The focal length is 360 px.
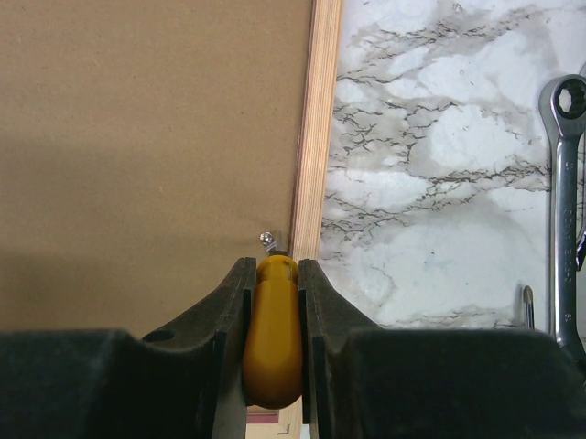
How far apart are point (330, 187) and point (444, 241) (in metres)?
0.09

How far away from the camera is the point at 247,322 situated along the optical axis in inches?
3.25

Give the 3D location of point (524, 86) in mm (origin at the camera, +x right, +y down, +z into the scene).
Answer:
(154, -91, 239)

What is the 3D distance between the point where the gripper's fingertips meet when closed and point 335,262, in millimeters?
92

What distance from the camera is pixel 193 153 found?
7.97 inches

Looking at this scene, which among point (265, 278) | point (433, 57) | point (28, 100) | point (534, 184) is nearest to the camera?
point (265, 278)

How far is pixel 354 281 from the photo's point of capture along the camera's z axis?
23.9 centimetres

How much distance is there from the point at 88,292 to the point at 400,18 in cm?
24.8

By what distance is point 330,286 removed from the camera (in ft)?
0.36

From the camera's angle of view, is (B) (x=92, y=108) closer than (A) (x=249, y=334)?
No

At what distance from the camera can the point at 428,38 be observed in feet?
0.74

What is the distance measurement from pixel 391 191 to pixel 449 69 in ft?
0.28

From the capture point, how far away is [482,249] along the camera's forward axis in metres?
0.25

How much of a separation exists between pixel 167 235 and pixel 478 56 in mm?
227

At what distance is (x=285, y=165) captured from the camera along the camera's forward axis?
21.1cm

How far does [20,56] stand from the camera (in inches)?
7.20

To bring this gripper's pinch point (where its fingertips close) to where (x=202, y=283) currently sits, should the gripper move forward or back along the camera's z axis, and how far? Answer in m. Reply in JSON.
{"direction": "forward", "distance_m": 0.064}

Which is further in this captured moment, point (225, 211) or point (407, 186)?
point (407, 186)

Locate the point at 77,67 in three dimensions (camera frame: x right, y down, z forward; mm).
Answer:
(-115, -82, 188)

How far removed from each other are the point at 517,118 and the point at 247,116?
0.599 feet

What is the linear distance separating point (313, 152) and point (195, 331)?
0.479ft

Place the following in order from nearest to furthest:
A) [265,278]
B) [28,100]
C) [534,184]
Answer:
[265,278] → [28,100] → [534,184]

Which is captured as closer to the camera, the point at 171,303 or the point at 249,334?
the point at 249,334

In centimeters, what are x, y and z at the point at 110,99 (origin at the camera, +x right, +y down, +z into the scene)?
(-10.0, -6.6, 19.2)

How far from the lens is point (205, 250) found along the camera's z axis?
0.21m

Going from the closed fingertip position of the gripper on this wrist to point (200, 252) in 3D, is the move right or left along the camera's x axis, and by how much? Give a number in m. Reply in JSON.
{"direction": "left", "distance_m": 0.049}

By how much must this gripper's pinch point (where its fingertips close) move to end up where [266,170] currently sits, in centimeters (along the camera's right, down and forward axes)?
(-1.1, -4.9, 6.1)
